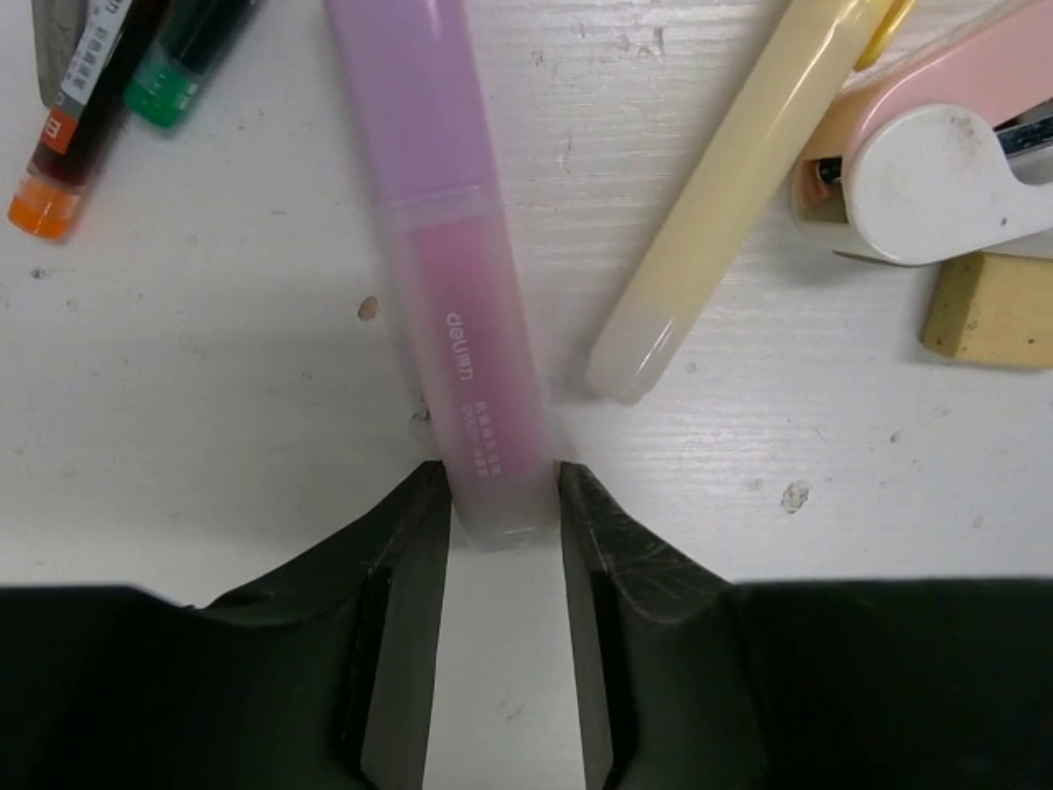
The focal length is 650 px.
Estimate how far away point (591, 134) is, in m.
0.127
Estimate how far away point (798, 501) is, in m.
0.153
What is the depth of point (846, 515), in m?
0.155
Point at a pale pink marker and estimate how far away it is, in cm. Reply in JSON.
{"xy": [445, 247], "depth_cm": 12.2}
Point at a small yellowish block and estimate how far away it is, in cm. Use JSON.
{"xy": [988, 321], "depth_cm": 12.8}
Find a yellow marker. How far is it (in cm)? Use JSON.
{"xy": [741, 181], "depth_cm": 11.7}
